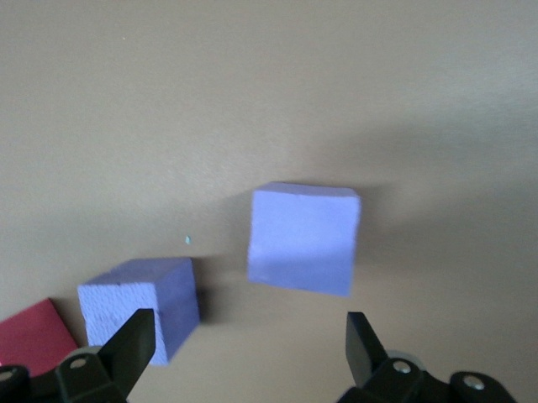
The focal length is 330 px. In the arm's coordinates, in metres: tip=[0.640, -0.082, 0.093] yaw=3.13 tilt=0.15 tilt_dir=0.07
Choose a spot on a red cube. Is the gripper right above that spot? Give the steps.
Red cube: at (33, 337)
Where the gripper would land: (276, 271)
Offset right in the image ≈ -0.201 m
Offset up in the image ≈ -0.053 m
Image right, in the arm's axes = (cos(yaw), sin(yaw)) = (cos(3.13), sin(3.13)) = (-1.000, 0.012)
Image up, in the arm's axes = (-sin(yaw), cos(yaw)) = (-0.012, -1.000)
Move = offset right × image right + offset up × image up = -0.201 × (-1.000, 0.012) + (-0.053) × (-0.012, -1.000) = (0.202, 0.051) m
Goal = tip + move = (0.640, -0.082) + (0.202, 0.051) = (0.842, -0.031) m
Distance to move = √(0.202² + 0.051²) = 0.208 m
Lined up (within 0.02 m)? 0.208 ≥ 0.02, so no
